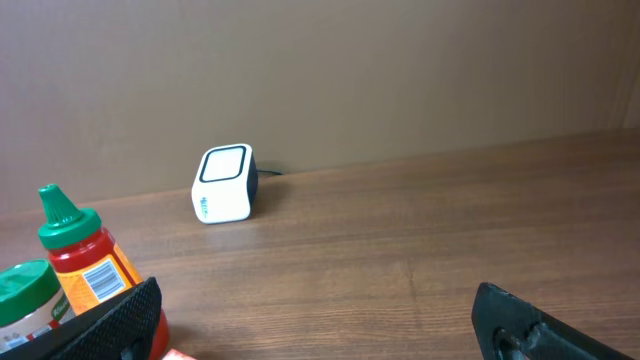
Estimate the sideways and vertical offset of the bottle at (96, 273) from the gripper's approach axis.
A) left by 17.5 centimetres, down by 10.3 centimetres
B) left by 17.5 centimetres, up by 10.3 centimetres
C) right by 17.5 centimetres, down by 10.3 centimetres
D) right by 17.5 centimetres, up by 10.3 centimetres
A
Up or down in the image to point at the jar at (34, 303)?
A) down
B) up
A
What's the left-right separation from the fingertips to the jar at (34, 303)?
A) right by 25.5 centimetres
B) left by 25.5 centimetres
B
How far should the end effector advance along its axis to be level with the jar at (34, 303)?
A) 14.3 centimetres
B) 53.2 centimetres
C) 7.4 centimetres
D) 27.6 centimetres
A
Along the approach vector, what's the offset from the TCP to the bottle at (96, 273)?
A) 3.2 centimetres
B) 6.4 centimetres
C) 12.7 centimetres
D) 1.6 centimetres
C
